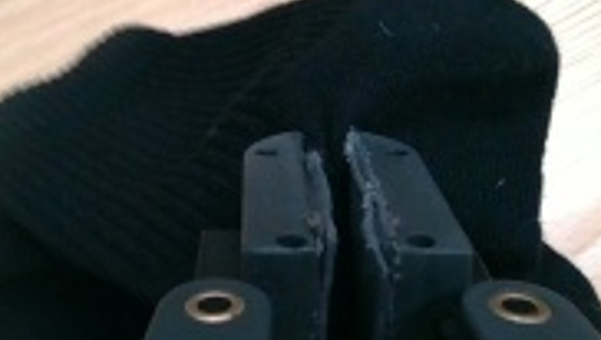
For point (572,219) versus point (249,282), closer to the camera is point (249,282).
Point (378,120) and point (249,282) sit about 5.4 centimetres from each other.
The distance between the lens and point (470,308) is 7.4 centimetres.
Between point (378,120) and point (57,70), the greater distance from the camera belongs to point (57,70).
